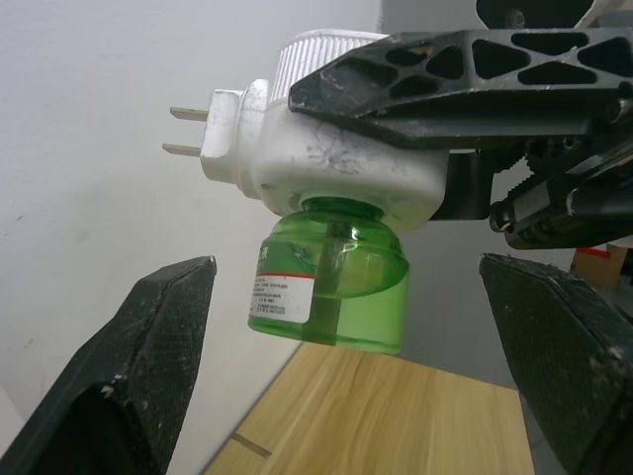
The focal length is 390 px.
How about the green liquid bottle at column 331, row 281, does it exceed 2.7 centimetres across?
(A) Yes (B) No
(A)
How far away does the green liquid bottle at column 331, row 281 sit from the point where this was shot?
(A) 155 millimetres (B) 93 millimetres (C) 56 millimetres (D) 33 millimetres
(B)
